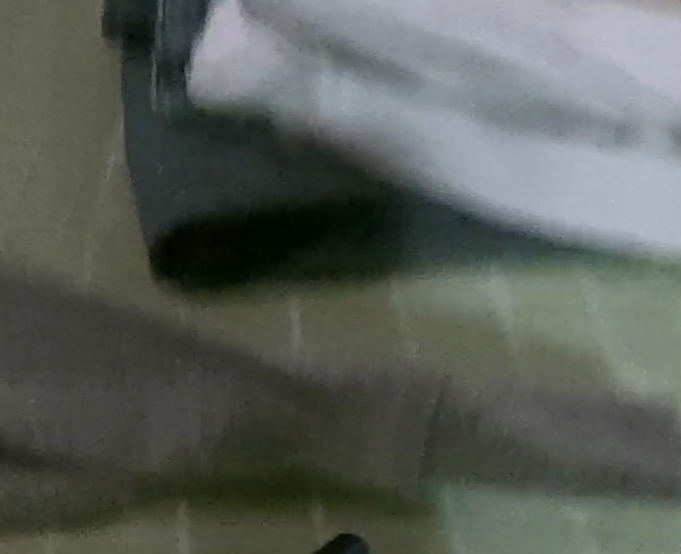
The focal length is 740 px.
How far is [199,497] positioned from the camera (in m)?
0.19

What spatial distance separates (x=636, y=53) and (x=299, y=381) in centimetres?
14.0

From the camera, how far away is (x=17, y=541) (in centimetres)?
17.7

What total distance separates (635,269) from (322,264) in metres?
0.12

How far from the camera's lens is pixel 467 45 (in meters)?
0.21

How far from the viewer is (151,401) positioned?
0.678 feet

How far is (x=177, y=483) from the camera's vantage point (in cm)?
19.5

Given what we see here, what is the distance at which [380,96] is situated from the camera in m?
0.24

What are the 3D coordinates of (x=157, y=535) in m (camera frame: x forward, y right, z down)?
(0.183, -0.050, 0.064)

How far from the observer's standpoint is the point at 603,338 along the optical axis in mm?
247

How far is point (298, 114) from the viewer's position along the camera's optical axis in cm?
24.4

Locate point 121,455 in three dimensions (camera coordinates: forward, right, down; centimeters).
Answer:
(19.6, -6.2, 4.6)

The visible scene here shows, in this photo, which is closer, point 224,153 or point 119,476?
point 119,476

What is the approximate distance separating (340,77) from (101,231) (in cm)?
10.5

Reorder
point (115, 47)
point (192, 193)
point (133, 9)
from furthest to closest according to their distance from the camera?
point (115, 47), point (133, 9), point (192, 193)

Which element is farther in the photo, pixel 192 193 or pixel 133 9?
pixel 133 9

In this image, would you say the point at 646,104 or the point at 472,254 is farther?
the point at 472,254

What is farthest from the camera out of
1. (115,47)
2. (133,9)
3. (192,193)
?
(115,47)

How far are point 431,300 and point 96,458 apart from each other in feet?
0.41

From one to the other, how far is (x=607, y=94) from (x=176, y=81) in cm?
17.8

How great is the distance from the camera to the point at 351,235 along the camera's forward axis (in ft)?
0.84

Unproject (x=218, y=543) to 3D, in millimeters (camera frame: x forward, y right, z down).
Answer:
(183, -34, 67)

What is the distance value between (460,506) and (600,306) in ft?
0.34
